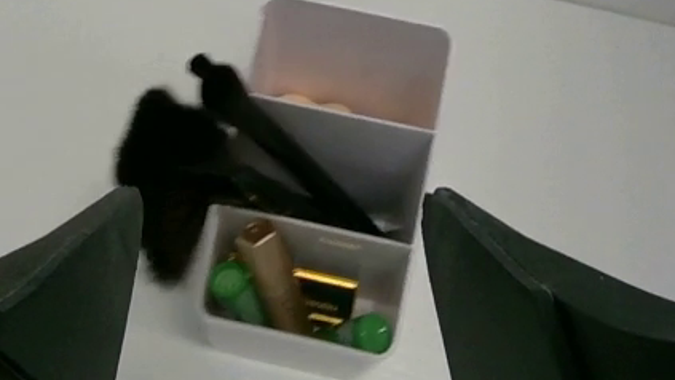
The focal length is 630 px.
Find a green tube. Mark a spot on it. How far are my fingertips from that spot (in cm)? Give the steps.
Where the fingertips would meet: at (280, 203), depth ≈ 14.9 cm
Green tube: at (233, 291), depth ≈ 29.4 cm
Ahead = object depth - fingertip depth = 29.4 - 14.9 = 14.5 cm
Right of the fingertips ≈ -2.5 cm
Down from the fingertips ≈ 6.3 cm
Distance = sqrt(ahead^2 + right^2 + down^2) = sqrt(14.5^2 + (-2.5)^2 + 6.3^2) = 16.0 cm
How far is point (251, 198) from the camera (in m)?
0.29
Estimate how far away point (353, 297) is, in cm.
34.2
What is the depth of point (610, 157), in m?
0.43
